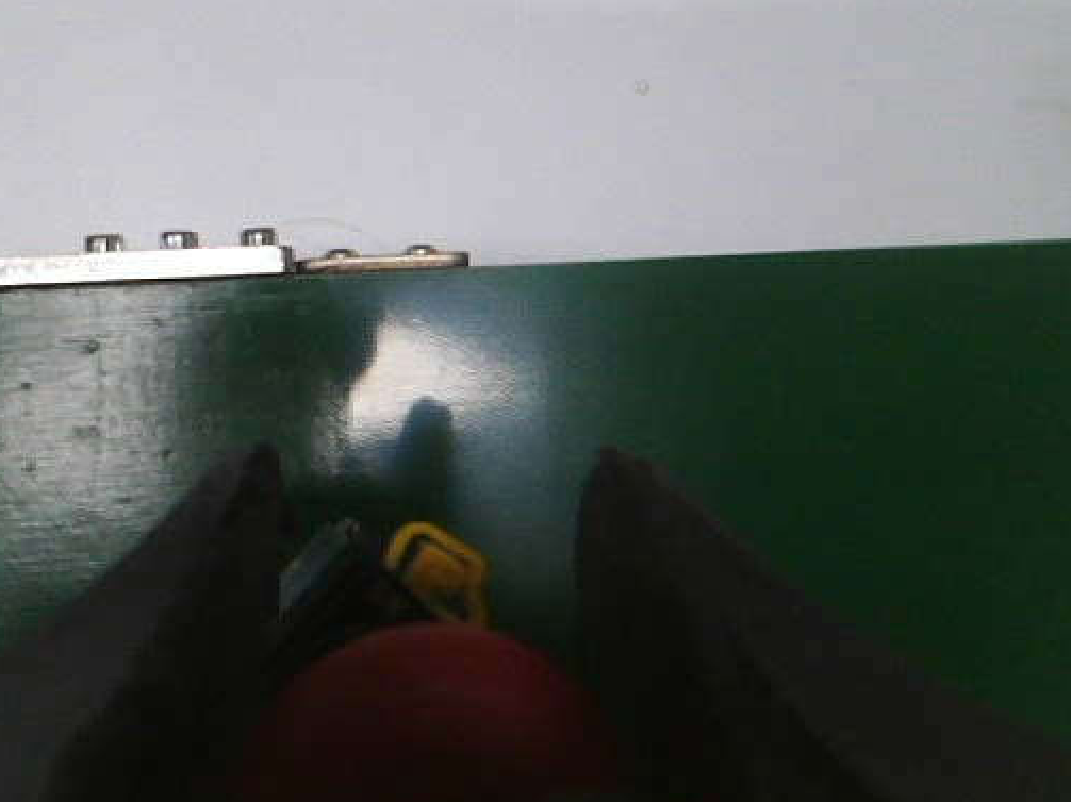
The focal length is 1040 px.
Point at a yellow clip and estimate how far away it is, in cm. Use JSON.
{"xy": [437, 566], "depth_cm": 18.9}
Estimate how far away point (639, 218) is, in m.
0.273
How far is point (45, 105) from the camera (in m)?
0.256
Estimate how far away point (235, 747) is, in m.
0.105
